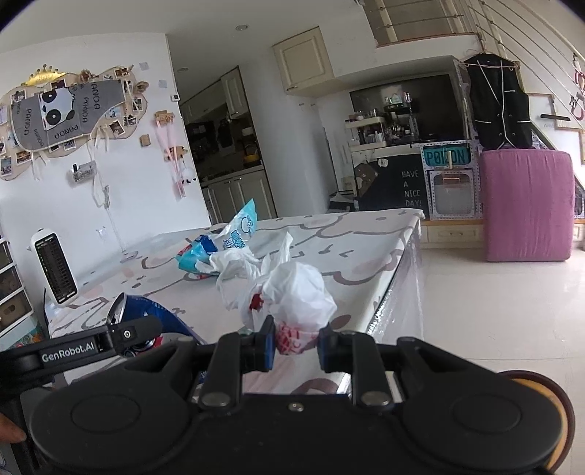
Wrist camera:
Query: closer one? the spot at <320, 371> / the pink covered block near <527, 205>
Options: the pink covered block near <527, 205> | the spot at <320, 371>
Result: the spot at <320, 371>
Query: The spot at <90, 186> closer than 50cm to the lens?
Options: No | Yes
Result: No
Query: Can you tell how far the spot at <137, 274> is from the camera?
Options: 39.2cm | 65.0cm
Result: 65.0cm
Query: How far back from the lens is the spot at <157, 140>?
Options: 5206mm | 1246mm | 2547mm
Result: 1246mm
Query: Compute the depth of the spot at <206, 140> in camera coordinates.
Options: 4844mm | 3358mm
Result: 3358mm
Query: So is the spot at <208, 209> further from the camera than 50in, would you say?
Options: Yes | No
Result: Yes
